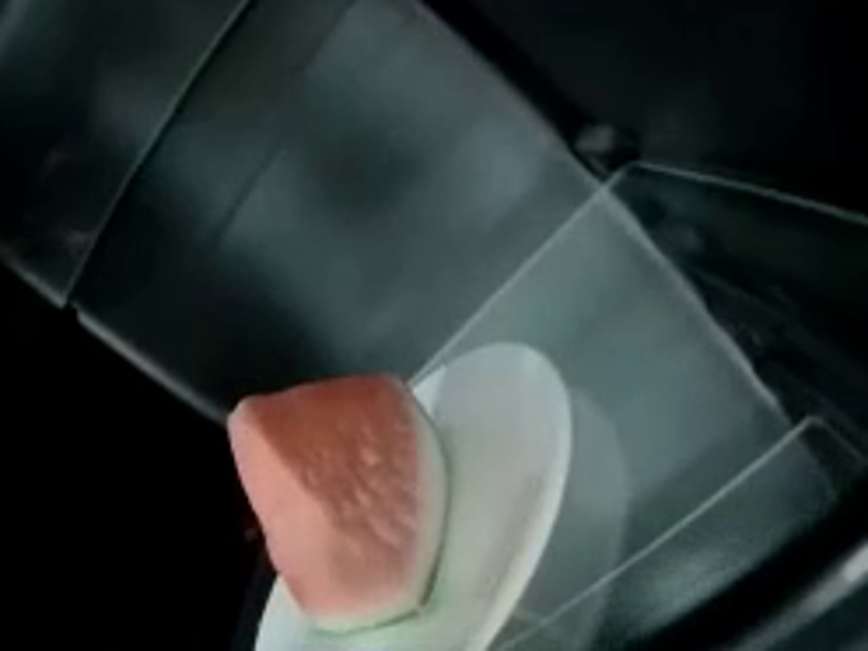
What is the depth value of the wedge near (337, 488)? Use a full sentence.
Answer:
The z-distance from the camera to the wedge near (337, 488) is 149 mm.
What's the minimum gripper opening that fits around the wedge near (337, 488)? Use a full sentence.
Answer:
Measured across, the wedge near (337, 488) comes to 55 mm.
